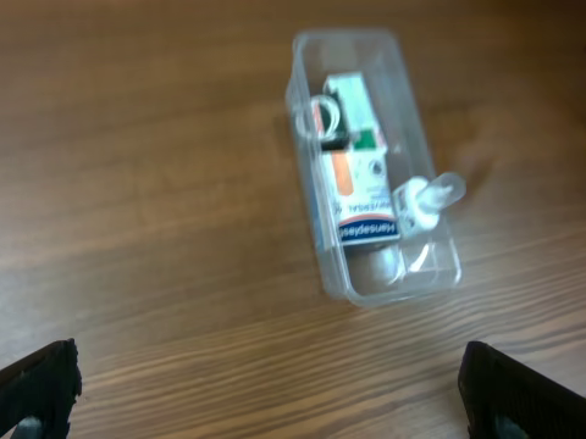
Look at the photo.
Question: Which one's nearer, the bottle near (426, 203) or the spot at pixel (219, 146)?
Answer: The bottle near (426, 203).

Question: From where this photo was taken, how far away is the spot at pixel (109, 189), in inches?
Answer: 18 in.

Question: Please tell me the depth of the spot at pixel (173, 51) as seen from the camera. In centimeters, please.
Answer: 53 cm.

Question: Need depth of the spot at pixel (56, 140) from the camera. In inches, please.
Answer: 18 in.

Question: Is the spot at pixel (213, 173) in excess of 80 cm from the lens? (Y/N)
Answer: N.

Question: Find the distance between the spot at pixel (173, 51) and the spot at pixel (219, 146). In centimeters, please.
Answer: 15 cm.

